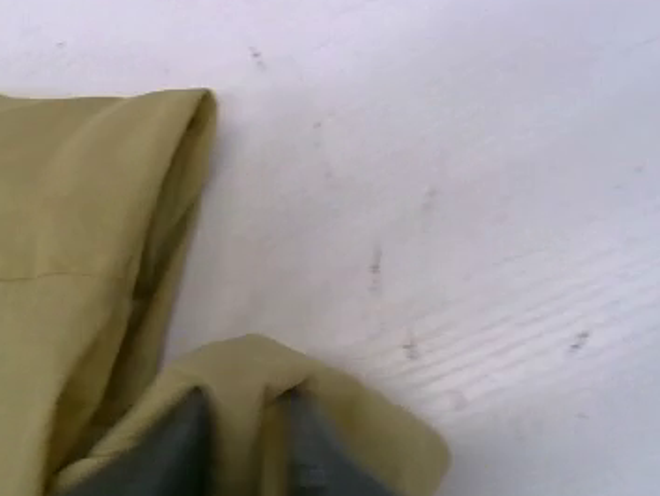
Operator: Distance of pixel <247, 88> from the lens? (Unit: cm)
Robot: 23.9 cm
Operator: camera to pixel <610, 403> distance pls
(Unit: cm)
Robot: 19.5 cm
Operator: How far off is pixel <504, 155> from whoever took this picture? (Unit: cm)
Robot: 21.6 cm
